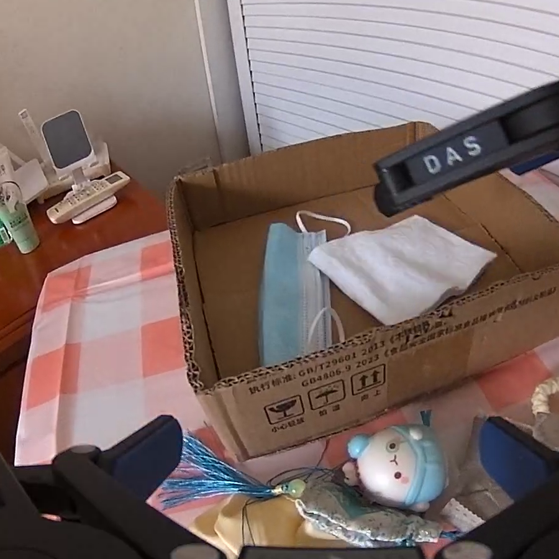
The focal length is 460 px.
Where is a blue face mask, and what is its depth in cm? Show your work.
Position in the image: (284, 290)
Endpoints: (259, 295), (330, 293)
Span in the image = sqrt((330 - 259)^2 + (295 - 293)^2) = 71 px
Physical span: about 5.0 cm
Distance = focal length * physical span / span in the image = 460 * 5.0 / 71 = 32.4 cm
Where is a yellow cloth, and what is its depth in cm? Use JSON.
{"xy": [261, 522], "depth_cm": 21.6}
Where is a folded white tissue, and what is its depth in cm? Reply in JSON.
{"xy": [397, 264], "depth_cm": 34.1}
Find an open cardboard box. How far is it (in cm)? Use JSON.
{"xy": [397, 352], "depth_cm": 24.6}
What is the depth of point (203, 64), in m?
0.870
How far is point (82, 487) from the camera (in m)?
0.074
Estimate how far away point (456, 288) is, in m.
0.323
